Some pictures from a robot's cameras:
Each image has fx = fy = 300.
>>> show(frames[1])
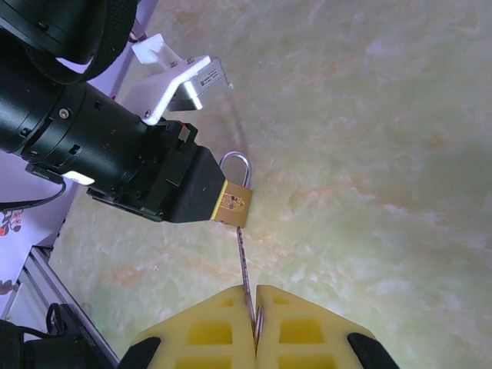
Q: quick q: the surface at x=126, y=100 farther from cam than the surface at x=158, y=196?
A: yes
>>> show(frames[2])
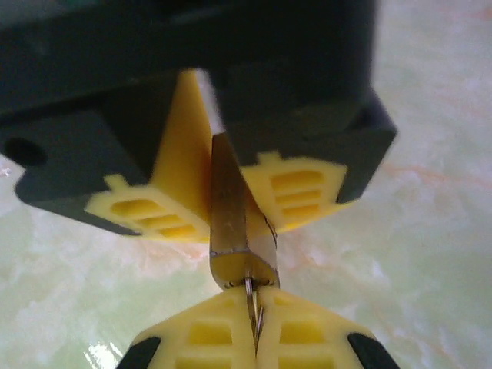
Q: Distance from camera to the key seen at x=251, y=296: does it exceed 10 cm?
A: no
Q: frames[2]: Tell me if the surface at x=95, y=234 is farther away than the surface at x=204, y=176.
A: yes
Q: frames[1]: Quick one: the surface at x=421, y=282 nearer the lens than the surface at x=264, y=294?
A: no
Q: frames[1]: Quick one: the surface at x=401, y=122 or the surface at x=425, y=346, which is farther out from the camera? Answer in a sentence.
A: I'd go with the surface at x=401, y=122.
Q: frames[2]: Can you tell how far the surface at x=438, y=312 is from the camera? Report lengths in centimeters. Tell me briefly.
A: About 10.7 cm.
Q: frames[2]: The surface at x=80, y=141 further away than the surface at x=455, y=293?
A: no
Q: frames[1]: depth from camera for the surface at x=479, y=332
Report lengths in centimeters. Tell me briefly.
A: About 17.3 cm.
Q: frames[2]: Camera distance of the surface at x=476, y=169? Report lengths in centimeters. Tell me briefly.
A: 13.1 cm, roughly.
